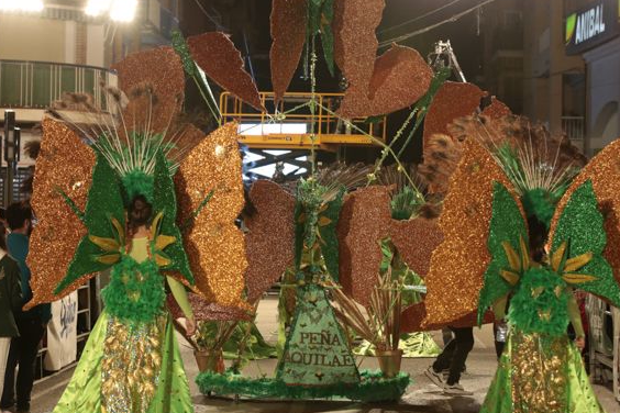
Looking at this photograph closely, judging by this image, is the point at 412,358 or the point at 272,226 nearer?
the point at 272,226

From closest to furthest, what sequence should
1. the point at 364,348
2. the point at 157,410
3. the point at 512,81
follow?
the point at 157,410, the point at 364,348, the point at 512,81

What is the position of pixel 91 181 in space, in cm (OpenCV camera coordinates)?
(-137, -16, 738)

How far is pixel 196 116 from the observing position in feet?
30.7

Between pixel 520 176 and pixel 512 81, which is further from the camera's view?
pixel 512 81

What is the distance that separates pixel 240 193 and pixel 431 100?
474cm

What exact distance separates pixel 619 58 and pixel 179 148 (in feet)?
98.2

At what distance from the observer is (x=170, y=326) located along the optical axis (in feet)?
24.3

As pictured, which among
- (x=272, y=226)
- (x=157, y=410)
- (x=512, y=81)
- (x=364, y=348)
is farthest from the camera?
(x=512, y=81)

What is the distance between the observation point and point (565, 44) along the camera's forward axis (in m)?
42.1

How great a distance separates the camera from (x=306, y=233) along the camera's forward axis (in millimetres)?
10718

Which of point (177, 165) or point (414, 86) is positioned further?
point (414, 86)

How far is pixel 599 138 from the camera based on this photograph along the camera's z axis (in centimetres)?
4096

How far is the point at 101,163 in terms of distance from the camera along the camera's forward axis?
7.32m

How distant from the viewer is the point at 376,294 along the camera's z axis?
11.9m

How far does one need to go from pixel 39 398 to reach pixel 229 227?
4.45 meters

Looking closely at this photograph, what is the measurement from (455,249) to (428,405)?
407 cm

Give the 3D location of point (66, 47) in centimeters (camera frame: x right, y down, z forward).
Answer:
(-716, -467, 3446)

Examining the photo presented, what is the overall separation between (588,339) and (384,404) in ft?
10.2

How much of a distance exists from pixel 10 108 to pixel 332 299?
21778mm

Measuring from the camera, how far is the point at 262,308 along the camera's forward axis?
22.2 meters

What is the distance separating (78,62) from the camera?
3448 centimetres

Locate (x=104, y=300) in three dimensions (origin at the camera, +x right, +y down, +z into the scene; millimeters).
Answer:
(-1310, 601, 7481)
